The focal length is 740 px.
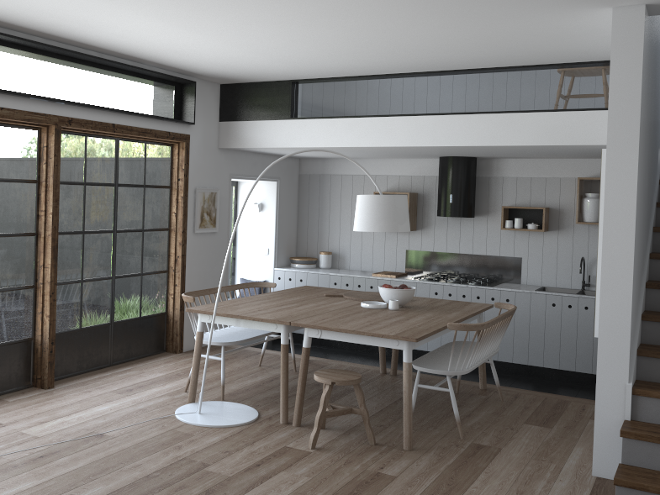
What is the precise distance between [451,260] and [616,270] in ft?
13.8

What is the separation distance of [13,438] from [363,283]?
475 centimetres

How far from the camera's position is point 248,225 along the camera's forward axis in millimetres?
9408

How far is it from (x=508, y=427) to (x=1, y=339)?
12.9ft

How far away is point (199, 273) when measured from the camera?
7.81 m

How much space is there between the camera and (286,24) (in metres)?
5.12

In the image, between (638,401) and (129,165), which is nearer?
(638,401)

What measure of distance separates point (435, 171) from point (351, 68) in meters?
2.45

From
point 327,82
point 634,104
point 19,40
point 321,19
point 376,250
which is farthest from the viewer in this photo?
point 376,250

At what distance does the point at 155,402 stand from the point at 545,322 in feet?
13.7

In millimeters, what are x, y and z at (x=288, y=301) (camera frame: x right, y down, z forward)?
(-355, 459, 6388)

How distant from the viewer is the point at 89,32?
213 inches

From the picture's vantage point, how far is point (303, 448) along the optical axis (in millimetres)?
4942

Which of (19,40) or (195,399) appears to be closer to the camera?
(19,40)

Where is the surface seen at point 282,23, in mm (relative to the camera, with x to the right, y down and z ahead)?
(-330, -1555, 5094)

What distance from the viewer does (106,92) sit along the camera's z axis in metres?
6.52

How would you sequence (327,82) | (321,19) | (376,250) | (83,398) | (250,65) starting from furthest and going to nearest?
(376,250) > (327,82) > (250,65) > (83,398) > (321,19)

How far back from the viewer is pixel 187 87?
7.46 metres

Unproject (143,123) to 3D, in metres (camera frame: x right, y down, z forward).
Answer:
(-1.76, -1.16, 6.82)

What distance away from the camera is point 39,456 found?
14.7 feet

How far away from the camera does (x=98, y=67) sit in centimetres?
639

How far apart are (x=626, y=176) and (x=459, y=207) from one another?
12.5 ft

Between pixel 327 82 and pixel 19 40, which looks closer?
pixel 19 40
